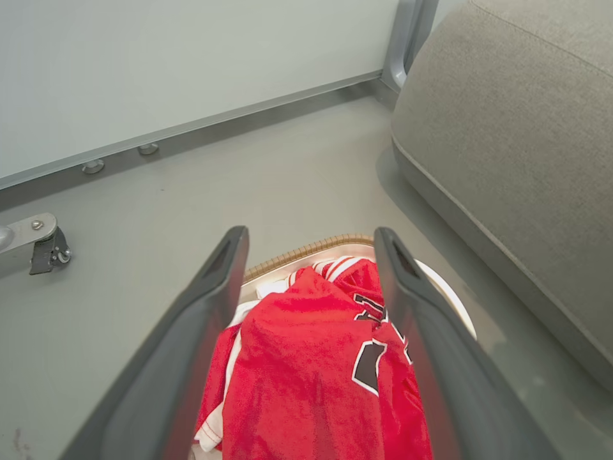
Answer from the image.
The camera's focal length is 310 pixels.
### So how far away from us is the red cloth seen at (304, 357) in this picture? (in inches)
That's 10.8 in.

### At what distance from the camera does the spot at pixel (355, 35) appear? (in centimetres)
61.4 cm.

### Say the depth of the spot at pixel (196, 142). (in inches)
Somewhere near 25.6 in.

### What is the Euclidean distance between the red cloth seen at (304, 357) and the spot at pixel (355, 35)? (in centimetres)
Roughly 62.2 cm.

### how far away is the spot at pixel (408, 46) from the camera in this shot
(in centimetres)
Looks like 69.7 cm.

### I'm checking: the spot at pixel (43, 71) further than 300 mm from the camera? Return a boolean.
True

